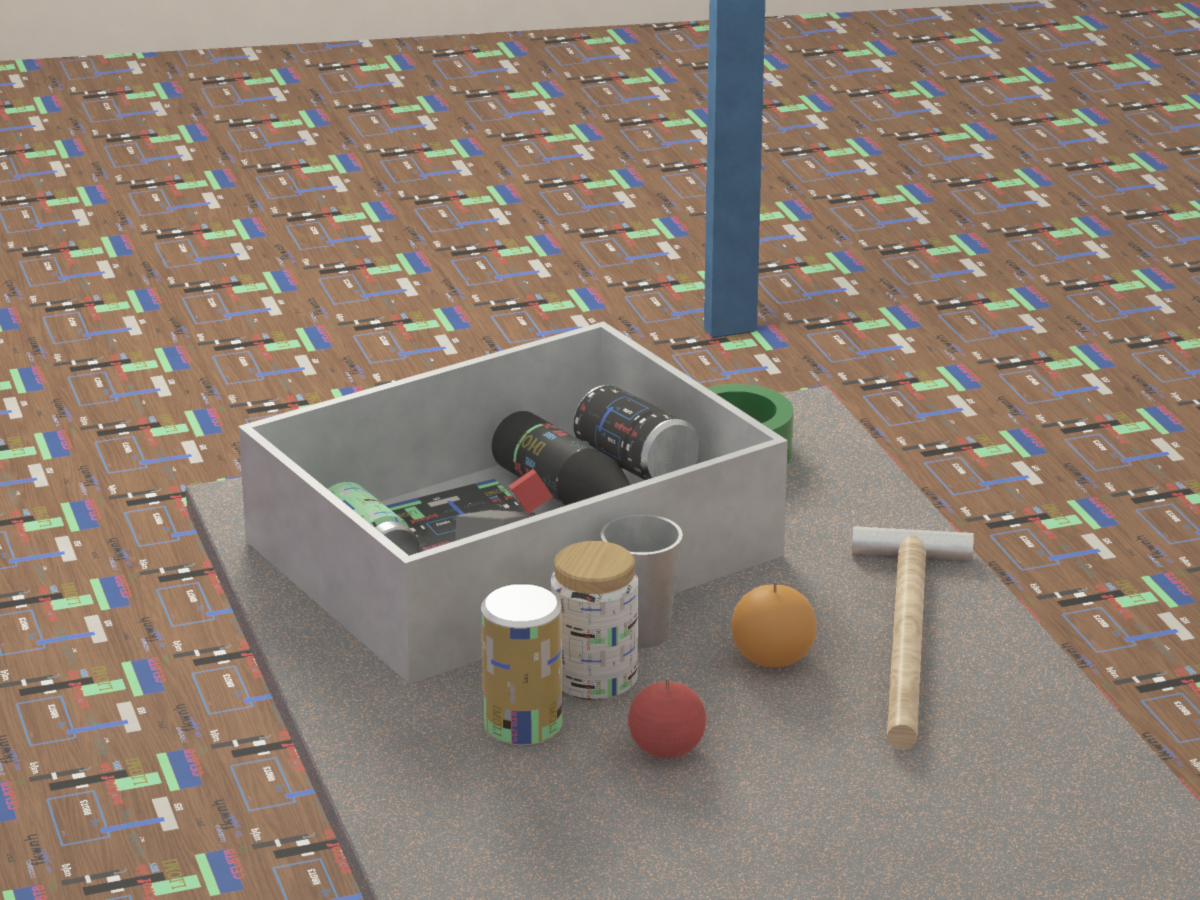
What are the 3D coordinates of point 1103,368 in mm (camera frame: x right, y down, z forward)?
(772, -125, 4764)

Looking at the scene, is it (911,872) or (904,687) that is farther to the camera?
(904,687)

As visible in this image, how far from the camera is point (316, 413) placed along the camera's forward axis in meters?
2.867

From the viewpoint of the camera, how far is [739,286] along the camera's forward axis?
190.08 inches

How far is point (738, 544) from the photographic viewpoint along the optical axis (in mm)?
2825

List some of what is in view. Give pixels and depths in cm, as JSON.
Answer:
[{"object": "hammer", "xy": [908, 611], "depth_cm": 272.6}, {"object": "can", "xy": [522, 665], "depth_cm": 254.1}]

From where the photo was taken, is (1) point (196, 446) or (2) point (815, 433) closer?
(2) point (815, 433)

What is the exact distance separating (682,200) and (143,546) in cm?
142.7

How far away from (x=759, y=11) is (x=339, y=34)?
1.591 metres

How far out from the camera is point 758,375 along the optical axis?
186.75 inches

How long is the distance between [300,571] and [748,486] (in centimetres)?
41.1

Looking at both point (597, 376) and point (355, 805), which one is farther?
point (597, 376)

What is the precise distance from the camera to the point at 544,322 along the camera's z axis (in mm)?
4910

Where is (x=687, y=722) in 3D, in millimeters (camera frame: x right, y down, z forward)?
(71, 222, 2536)

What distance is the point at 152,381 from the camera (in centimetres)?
472.7

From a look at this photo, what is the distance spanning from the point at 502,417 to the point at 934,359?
6.240ft

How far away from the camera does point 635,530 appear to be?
272.9cm

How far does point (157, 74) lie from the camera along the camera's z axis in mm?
5872
